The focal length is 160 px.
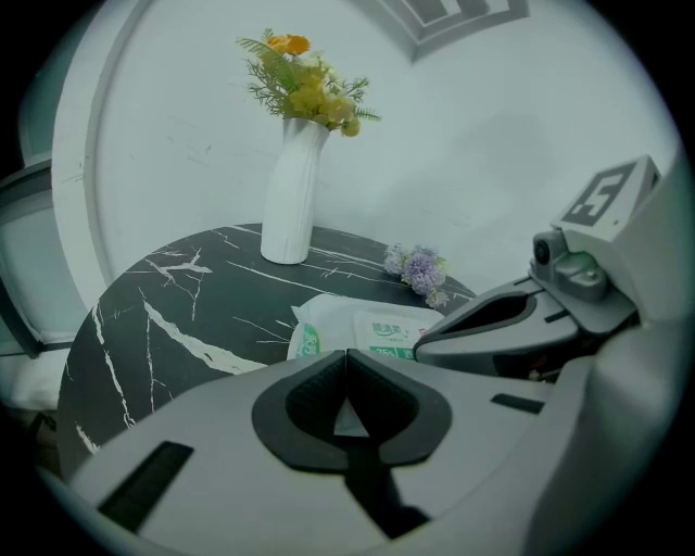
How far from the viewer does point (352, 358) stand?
0.095m

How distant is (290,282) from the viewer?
244 millimetres

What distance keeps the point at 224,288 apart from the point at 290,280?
9.7 cm

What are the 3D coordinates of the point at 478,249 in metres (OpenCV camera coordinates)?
(0.426, -0.084, 0.447)

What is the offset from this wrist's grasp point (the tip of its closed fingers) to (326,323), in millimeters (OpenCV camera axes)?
(-26, -11, 29)

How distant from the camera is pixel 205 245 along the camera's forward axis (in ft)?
0.853

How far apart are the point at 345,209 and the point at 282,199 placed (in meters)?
0.440

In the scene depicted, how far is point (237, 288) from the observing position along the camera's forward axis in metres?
0.197

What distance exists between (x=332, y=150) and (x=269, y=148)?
215 millimetres

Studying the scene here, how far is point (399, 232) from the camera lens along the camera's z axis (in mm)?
650

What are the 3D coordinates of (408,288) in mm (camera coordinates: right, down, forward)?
(134, 29, 343)

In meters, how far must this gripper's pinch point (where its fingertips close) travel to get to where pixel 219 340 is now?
0.132

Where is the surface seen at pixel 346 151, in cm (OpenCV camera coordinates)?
(-0.2, -44.6, 50.8)

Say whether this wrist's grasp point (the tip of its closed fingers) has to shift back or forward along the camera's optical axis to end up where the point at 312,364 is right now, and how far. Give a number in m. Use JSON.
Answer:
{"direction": "back", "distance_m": 0.024}

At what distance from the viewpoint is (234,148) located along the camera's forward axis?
0.300 meters

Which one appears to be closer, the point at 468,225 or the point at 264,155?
the point at 264,155

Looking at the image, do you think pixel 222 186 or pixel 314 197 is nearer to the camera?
pixel 314 197

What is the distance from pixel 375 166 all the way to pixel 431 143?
0.805 feet

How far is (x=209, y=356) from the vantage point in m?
0.110

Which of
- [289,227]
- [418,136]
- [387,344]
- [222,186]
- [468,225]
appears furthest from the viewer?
[418,136]

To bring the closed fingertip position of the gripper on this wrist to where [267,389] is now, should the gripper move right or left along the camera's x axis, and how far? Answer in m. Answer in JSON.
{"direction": "left", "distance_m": 0.044}

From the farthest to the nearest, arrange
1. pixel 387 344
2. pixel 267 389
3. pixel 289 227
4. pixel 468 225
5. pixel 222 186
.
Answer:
pixel 468 225, pixel 222 186, pixel 289 227, pixel 387 344, pixel 267 389

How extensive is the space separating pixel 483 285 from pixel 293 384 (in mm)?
606

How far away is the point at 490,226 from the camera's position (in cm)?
40.9

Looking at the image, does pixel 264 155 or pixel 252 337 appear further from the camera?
pixel 264 155

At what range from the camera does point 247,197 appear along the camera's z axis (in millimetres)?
391

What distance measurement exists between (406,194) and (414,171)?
0.101 m
